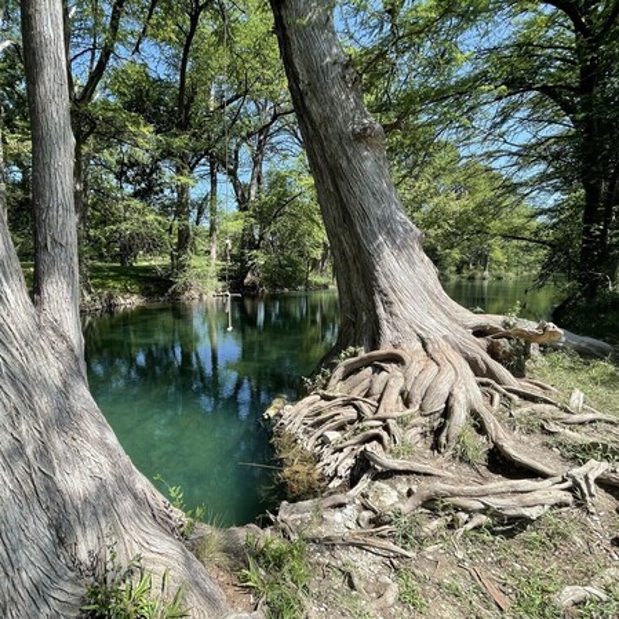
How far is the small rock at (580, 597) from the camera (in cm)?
191.7
